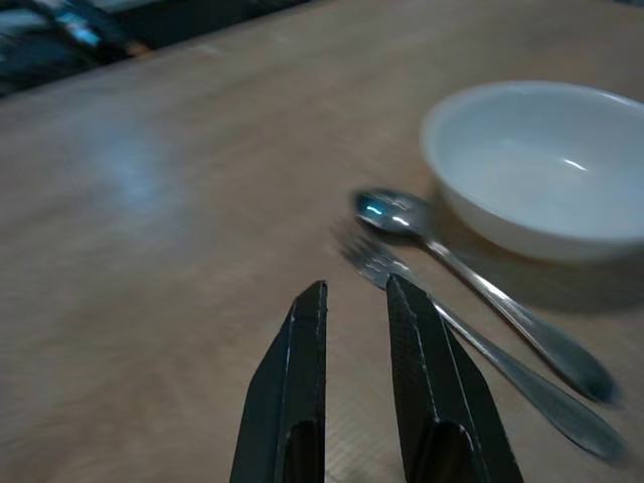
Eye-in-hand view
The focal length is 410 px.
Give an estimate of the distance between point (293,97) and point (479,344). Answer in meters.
0.292 m

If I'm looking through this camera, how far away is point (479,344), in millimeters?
Depth: 200 mm.

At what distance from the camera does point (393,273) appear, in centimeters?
I'd estimate 24.1 cm.

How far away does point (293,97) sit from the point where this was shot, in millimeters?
It's about 395 mm away.

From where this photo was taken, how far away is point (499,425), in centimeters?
6.5 cm, roughly.

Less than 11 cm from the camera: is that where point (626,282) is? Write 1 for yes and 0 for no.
0

